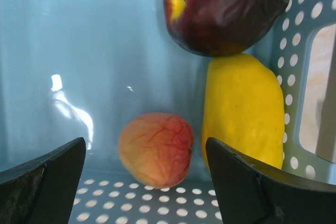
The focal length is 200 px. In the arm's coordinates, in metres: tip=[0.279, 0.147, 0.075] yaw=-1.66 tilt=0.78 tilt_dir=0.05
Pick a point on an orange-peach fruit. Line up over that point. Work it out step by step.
Orange-peach fruit: pixel (157, 148)
Where the gripper would land: (147, 139)
Error right in the image ≈ 0.009 m
Error up in the image ≈ -0.006 m
Image right, in the arm's axes = (cos(yaw), sin(yaw)) = (cos(-1.66), sin(-1.66)) = (-0.089, -0.996)
Image up, in the arm's axes = (-sin(yaw), cos(yaw)) = (0.996, -0.089)
Move = error right × image right + error up × image up = 0.009 × (-0.089, -0.996) + (-0.006) × (0.996, -0.089) = (-0.007, -0.008) m
Target = tip + move = (0.279, 0.147) + (-0.007, -0.008) = (0.272, 0.139) m
Distance to move = √((-0.007)² + (-0.008)²) = 0.011 m
Lined up to begin with (within 0.02 m)? 0.011 < 0.02, so yes
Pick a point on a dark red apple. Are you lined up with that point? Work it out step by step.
Dark red apple: pixel (221, 23)
Where the gripper would land: (147, 139)
Error right in the image ≈ 0.050 m
Error up in the image ≈ 0.080 m
Image right, in the arm's axes = (cos(yaw), sin(yaw)) = (cos(-1.66), sin(-1.66)) = (-0.089, -0.996)
Image up, in the arm's axes = (-sin(yaw), cos(yaw)) = (0.996, -0.089)
Move = error right × image right + error up × image up = 0.050 × (-0.089, -0.996) + 0.080 × (0.996, -0.089) = (0.075, -0.057) m
Target = tip + move = (0.279, 0.147) + (0.075, -0.057) = (0.354, 0.090) m
Distance to move = √(0.075² + (-0.057)²) = 0.094 m
Lined up (within 0.02 m)? 0.094 ≥ 0.02, so no
